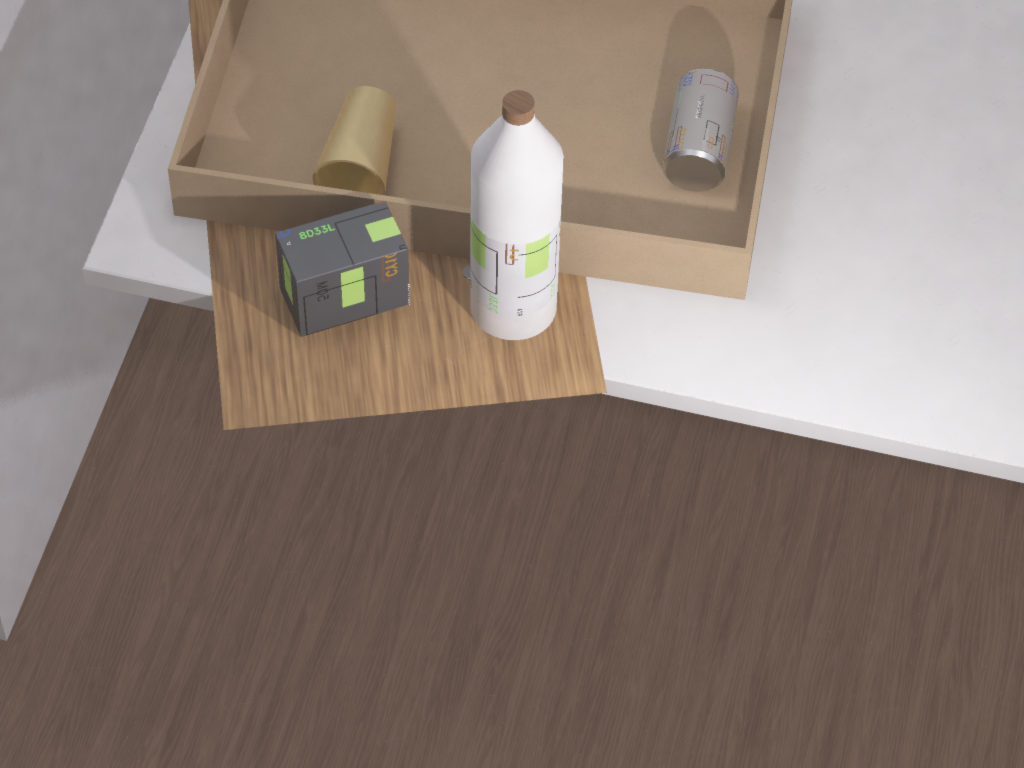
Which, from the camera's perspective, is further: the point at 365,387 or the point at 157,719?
the point at 157,719

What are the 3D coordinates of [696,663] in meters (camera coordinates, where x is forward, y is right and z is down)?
(3.481, 0.236, 0.358)

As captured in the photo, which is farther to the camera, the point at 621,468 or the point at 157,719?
the point at 621,468

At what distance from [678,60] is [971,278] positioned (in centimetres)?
41.5

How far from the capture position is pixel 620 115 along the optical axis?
2920 millimetres

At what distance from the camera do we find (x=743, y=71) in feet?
9.71

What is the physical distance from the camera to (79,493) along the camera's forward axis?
3618 mm

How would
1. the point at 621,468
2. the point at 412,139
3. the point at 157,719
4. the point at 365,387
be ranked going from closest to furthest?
the point at 365,387, the point at 412,139, the point at 157,719, the point at 621,468

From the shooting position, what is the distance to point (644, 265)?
9.066 feet

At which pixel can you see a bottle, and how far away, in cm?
(515, 222), 259.3 cm

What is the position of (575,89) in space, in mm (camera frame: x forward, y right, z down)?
(2940, 69, -319)

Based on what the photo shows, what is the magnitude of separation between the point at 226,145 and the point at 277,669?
847mm

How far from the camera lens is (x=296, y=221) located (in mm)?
2806

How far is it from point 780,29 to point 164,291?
2.446 ft

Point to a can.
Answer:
[700,130]

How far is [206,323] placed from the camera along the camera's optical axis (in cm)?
378.6

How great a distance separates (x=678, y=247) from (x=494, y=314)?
19.7 cm

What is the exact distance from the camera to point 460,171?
2871mm

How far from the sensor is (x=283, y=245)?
269.6 cm
